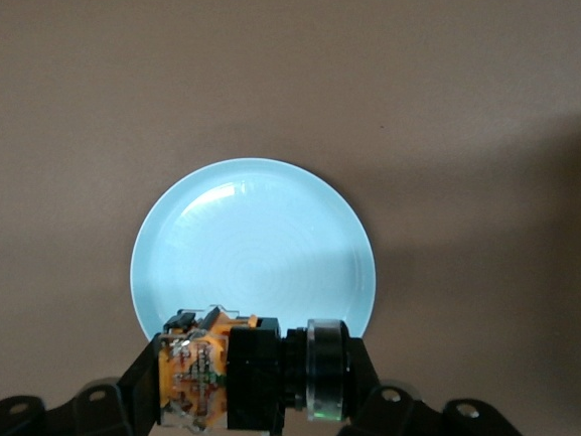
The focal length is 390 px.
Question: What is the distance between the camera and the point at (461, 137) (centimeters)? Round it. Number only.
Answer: 30

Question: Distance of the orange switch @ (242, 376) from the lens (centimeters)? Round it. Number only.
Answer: 12

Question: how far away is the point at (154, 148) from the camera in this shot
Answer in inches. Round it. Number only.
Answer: 12

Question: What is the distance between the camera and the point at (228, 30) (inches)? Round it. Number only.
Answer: 12

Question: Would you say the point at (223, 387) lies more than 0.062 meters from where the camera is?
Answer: Yes

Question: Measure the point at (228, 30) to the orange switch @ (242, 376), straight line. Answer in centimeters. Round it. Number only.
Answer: 26

